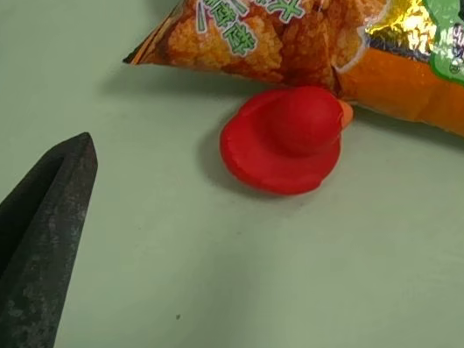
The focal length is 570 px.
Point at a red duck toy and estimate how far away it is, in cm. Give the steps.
Pixel: (284, 138)
Endpoints: (267, 193), (295, 87)
Size in pixels = sqrt((295 - 267)^2 + (193 - 87)^2) = 110 px
Real size ≈ 4.3 cm
Distance = focal length * real size / size in pixels = 570 * 4.3 / 110 = 22.3 cm
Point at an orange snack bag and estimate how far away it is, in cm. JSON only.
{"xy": [400, 26], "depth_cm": 21.4}
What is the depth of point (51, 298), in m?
0.095
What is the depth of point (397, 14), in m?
0.215
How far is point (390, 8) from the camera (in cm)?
21.5
